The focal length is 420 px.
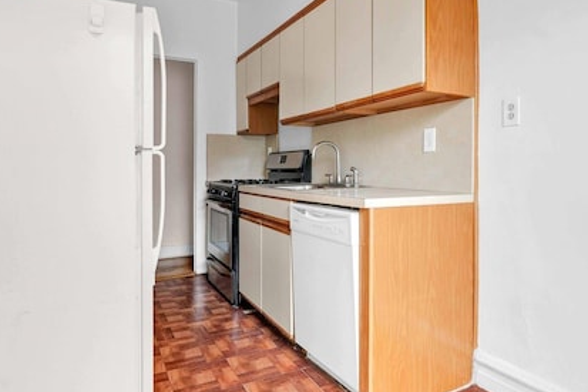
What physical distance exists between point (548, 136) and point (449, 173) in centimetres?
50

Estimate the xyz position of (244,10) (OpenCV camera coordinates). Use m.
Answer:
(-0.48, -1.84, 4.06)

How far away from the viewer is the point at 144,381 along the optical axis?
5.43 ft

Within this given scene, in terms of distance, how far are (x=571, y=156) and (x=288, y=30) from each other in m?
2.12

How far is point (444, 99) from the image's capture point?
1.95 meters

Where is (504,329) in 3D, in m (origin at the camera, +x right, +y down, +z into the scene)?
(0.92, 0.58, 1.79)

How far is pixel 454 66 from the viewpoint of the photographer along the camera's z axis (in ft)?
5.91

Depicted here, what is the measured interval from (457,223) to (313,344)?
2.96 ft

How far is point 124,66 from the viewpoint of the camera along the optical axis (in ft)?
4.90

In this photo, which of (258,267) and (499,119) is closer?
(499,119)

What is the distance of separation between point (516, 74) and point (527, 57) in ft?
0.26

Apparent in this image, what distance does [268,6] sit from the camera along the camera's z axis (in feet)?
11.6

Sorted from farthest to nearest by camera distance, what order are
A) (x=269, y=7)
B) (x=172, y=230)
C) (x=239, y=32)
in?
1. (x=172, y=230)
2. (x=239, y=32)
3. (x=269, y=7)

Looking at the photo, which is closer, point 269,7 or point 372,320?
point 372,320

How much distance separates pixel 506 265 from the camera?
1774mm

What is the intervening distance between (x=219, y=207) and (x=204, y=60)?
163cm

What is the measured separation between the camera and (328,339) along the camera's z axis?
1.94 metres

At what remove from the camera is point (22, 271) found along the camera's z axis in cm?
145

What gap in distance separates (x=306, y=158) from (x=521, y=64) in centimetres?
187

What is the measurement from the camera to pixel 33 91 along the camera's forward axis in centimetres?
141

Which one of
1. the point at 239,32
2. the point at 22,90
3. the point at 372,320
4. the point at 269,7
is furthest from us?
the point at 239,32

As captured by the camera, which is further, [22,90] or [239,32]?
[239,32]

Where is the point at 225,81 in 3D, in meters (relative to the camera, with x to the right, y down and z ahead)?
(-0.68, -1.16, 4.21)
